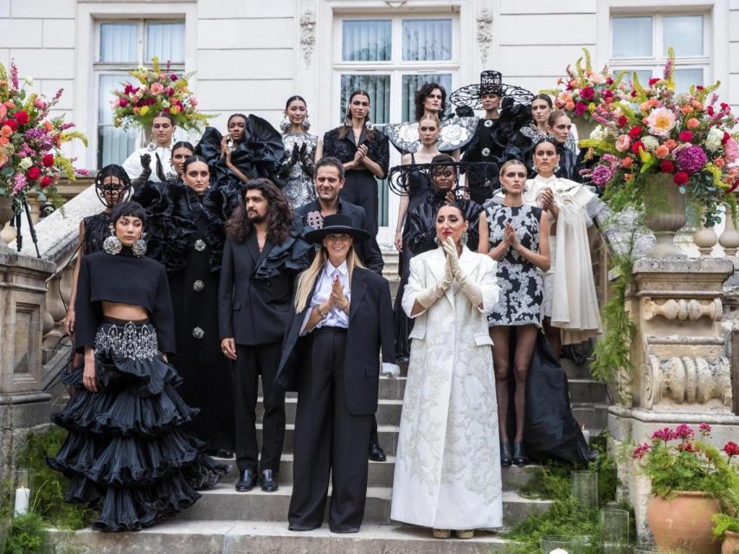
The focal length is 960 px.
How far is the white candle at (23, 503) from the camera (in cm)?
594.5
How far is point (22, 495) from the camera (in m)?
5.934
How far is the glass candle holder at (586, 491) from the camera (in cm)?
582.4
